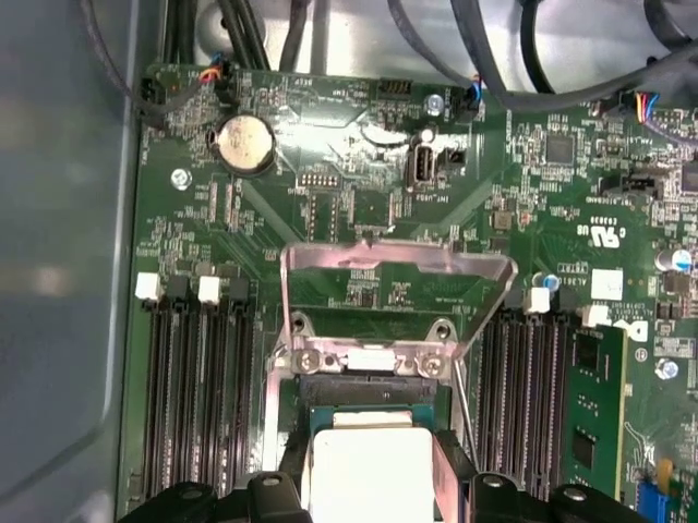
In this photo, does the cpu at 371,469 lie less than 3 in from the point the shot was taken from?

no

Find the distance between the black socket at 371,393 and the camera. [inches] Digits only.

6.2

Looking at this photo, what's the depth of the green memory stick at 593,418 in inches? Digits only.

5.9

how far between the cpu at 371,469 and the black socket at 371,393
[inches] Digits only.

1.0

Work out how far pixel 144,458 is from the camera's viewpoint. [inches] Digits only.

6.2

